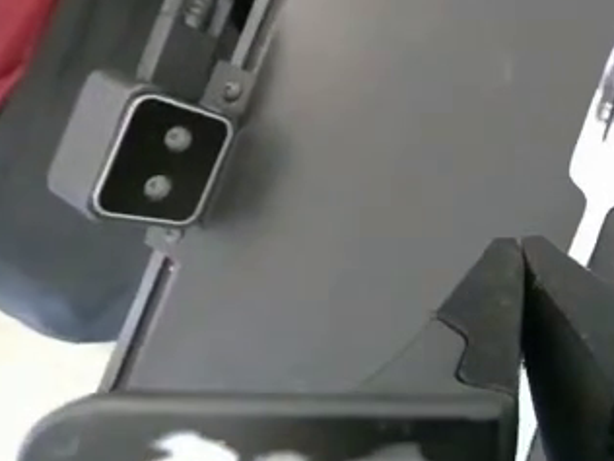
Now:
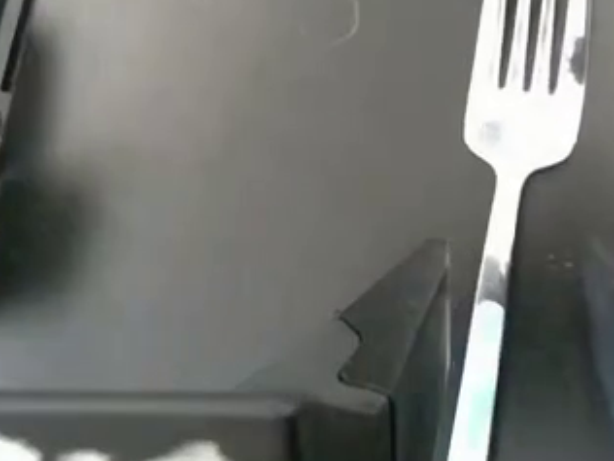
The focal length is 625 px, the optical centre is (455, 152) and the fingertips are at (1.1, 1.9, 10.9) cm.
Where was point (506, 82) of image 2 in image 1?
[607, 138]
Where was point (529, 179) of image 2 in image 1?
[612, 211]
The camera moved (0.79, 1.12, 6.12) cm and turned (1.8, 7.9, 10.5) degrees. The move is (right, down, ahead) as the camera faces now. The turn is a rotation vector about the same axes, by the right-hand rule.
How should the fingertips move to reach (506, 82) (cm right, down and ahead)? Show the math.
Match in image 1: (607, 138)
Lens distortion: small
Without the rotation = (607, 138) rotated by (-1.8, -7.9, -10.5) degrees = (515, 139)
Shift in y = 139 - 82 = 57 px
Pixels from centre = 139 - 152 = -13 px
Depth = (focal length · move down - pixels from centre · move ahead) / shift = (625 · 1.12 - (-13) · 6.12) / 57 = (700 - (-79.56)) / 57 = 779.56 / 57 = 13.7 cm
Right of the camera = (x - centre x) · depth / focal length = (506 - 455) · 13.7 / 625 = 1.1 cm
Down from the camera = (y - centre y) · depth / focal length = (82 - 152) · 13.7 / 625 = -1.5 cm
From the fingertips = (right, down, depth) - fingertips = (1.1, -1.5, 13.7) - (1.1, 1.9, 10.9) = (0.0, -3.4, 2.8) cm
Between the fingers? no
